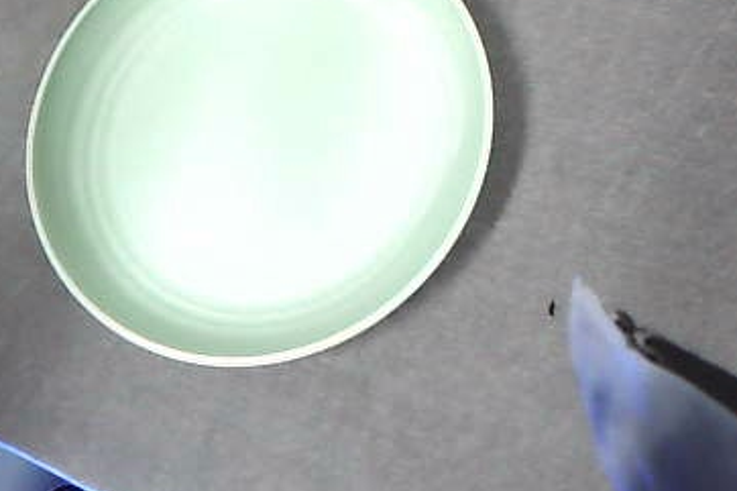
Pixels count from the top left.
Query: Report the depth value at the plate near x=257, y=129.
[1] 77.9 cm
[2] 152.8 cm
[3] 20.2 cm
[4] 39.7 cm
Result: 4
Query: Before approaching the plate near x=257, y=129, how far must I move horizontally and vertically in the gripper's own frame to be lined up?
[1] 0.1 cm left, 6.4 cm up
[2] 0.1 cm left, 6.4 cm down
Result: 2
